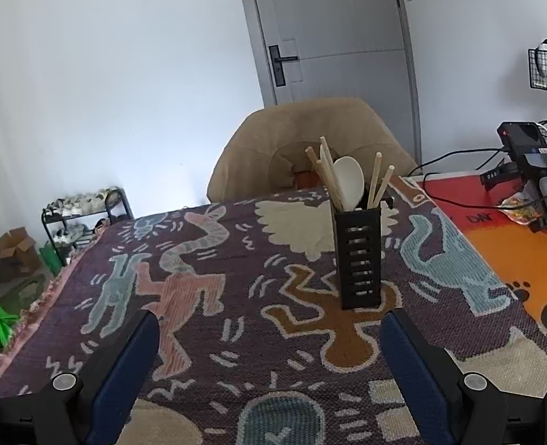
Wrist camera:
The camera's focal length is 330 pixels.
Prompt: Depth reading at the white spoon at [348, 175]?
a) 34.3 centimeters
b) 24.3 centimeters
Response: a

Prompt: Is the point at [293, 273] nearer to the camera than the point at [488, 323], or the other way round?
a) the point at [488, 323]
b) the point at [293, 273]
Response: a

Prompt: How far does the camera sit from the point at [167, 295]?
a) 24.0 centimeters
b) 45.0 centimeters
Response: b

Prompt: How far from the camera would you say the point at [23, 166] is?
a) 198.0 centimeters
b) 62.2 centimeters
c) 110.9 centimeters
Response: a

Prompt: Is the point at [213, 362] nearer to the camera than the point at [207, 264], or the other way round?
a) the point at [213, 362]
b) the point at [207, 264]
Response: a

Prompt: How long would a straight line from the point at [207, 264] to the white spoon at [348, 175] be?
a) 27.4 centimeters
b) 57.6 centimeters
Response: a

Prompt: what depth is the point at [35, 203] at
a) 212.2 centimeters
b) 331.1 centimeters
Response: a

